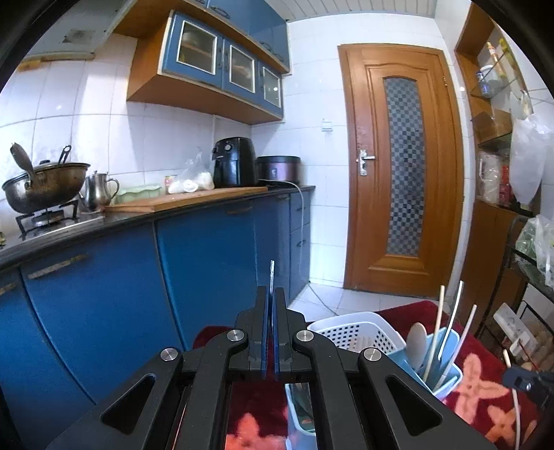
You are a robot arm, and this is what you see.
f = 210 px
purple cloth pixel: No purple cloth in view
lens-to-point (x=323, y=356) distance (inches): 2.5
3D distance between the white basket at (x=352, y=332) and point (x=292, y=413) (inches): 8.9
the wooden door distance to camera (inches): 48.9
